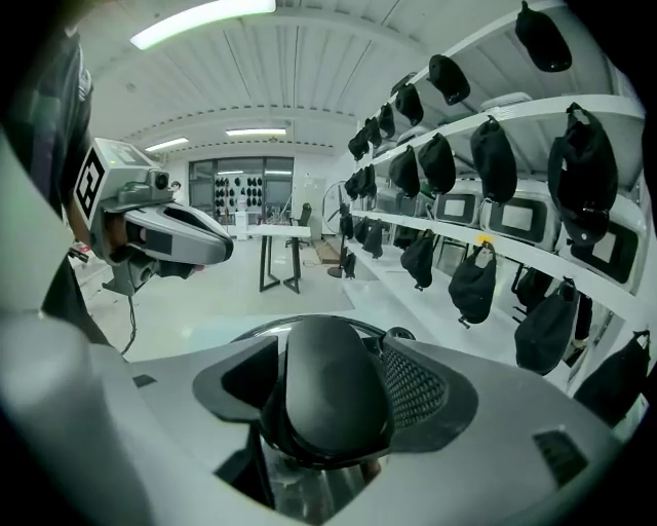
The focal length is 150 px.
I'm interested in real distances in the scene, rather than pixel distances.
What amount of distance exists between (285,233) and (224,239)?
152.9 centimetres

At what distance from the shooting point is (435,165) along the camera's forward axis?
1.499ft

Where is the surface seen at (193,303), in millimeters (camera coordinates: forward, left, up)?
(1431, 1552, -478)

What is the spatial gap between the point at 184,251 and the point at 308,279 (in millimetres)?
2155

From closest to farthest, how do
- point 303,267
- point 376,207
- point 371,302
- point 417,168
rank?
point 417,168
point 376,207
point 371,302
point 303,267

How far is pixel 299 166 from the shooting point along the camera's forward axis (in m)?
4.036

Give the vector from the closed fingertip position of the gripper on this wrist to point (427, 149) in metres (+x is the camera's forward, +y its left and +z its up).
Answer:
(0.350, -0.393, 0.489)

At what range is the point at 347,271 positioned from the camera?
1535mm

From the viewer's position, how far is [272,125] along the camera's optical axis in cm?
271.1

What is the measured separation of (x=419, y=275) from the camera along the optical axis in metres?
0.607

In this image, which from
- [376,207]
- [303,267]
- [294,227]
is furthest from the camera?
[303,267]

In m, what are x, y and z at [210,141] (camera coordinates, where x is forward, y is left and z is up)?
(3.067, 3.295, 3.429)

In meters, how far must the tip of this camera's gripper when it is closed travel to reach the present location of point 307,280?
2.137

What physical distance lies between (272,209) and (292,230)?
333.5 centimetres

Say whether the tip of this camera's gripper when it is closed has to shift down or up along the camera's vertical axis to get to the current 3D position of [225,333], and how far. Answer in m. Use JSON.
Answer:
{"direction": "down", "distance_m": 0.166}

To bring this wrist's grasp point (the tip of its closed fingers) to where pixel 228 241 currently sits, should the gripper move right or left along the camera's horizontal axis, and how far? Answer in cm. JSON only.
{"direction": "left", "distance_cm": 8.5}

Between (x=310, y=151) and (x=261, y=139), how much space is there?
1.449m

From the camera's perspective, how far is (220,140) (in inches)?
122.92

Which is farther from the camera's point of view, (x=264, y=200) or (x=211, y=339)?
(x=264, y=200)

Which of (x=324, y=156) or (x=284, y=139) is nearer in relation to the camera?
(x=284, y=139)

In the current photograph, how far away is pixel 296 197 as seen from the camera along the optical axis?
408.2 centimetres

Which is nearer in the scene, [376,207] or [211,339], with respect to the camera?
[211,339]

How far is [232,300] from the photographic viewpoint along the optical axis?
1.576m

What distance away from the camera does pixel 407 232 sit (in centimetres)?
226.2

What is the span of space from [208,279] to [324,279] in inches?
68.35

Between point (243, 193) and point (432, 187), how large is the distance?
5.122 meters

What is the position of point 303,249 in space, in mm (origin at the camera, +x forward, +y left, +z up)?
(3735, 589, 323)
